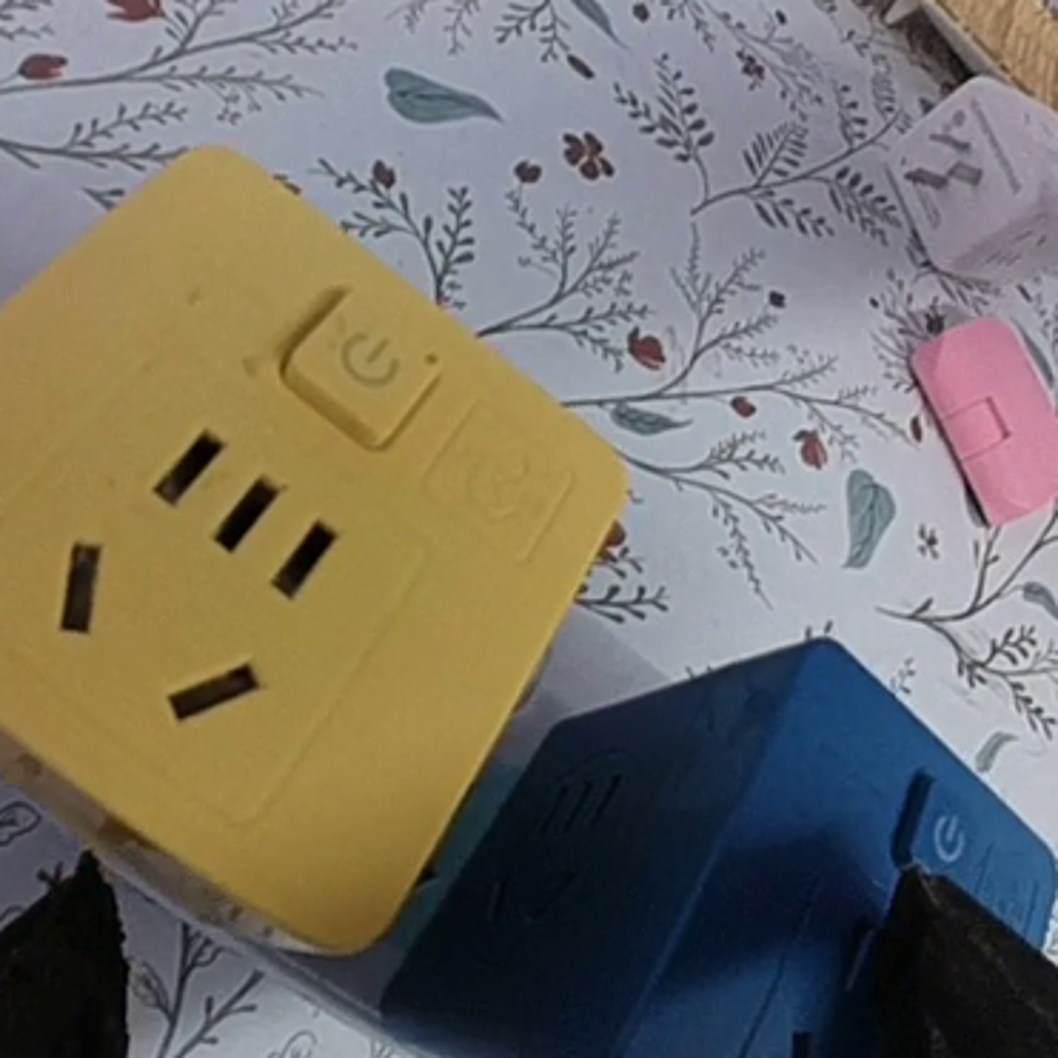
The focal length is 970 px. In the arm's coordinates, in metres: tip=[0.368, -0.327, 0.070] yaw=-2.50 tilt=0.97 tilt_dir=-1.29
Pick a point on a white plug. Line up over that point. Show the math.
White plug: pixel (999, 186)
Going straight down, the gripper lands at: (376, 924)
Offset right in the picture ≈ 0.208 m
Offset up in the picture ≈ 0.214 m
Picture right, in the arm's axes = (cos(yaw), sin(yaw)) = (cos(-2.50), sin(-2.50)) = (-0.801, -0.598)
Picture up, in the arm's axes = (-sin(yaw), cos(yaw)) = (0.598, -0.801)
Move = offset right · picture right + offset up · picture up = 0.208 · (-0.801, -0.598) + 0.214 · (0.598, -0.801) = (-0.039, -0.296) m
Goal = tip + move = (0.368, -0.327) + (-0.039, -0.296) = (0.329, -0.623) m
Length of the move = √((-0.039)² + (-0.296)²) = 0.299 m
Already lined up (within 0.02 m)? 0.299 ≥ 0.02, so no
